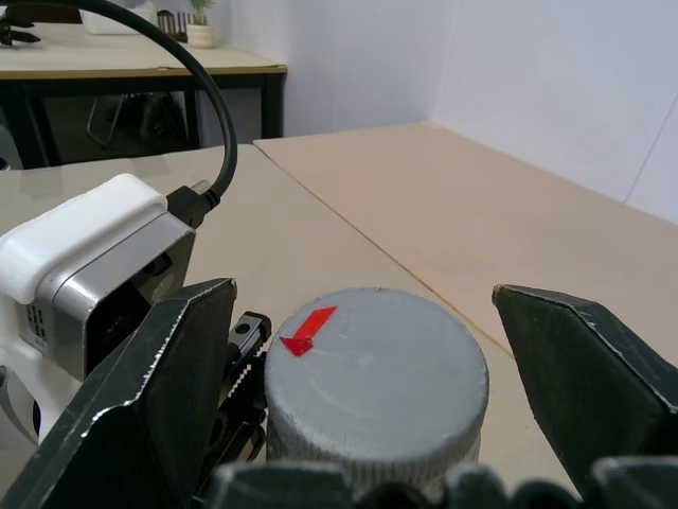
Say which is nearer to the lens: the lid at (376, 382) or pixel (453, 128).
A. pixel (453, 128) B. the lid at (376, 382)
B. the lid at (376, 382)
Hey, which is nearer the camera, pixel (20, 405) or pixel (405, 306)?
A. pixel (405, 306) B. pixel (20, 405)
A. pixel (405, 306)
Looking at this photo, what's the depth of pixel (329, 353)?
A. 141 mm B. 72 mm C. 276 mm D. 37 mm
B. 72 mm
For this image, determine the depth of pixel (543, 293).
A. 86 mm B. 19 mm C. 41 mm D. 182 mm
A. 86 mm
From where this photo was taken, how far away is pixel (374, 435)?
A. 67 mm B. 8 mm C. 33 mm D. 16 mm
A. 67 mm
